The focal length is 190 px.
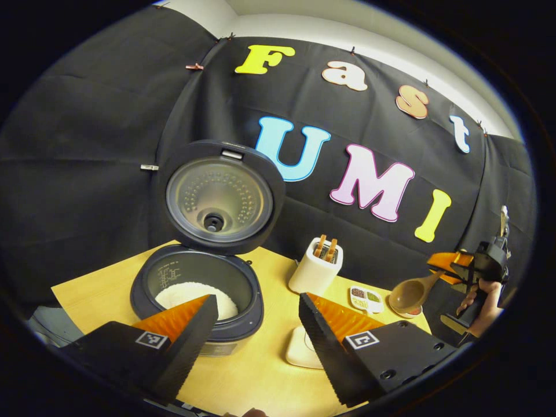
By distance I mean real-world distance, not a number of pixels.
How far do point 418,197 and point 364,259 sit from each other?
0.456m

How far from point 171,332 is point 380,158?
92.8 cm

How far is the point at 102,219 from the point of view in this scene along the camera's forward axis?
0.569 m

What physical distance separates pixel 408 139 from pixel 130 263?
1.274 metres

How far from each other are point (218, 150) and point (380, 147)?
0.774 metres

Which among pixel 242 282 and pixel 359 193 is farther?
pixel 359 193

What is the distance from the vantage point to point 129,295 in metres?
0.285

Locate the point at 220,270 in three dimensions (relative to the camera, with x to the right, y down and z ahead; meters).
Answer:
(-0.123, 0.154, 0.370)

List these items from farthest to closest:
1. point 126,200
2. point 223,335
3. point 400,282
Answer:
point 400,282
point 126,200
point 223,335

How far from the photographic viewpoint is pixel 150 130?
0.712 metres

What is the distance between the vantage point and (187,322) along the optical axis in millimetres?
84

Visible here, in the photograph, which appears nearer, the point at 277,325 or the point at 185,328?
the point at 185,328

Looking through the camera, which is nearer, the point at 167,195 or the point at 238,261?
the point at 167,195

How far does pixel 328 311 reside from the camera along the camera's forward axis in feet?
0.352

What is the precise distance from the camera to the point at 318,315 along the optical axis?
0.334 feet

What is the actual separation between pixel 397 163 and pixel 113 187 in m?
1.352

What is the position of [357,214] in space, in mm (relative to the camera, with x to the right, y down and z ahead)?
(366, 27, 798)

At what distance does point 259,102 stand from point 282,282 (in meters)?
0.908

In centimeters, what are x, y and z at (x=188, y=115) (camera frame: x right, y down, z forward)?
(-48.0, -59.4, 81.5)

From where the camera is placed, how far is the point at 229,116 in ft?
2.645

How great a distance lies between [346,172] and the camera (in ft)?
2.545

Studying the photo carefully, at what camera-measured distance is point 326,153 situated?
77.5cm

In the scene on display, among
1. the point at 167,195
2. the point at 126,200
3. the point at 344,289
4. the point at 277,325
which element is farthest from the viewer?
the point at 126,200
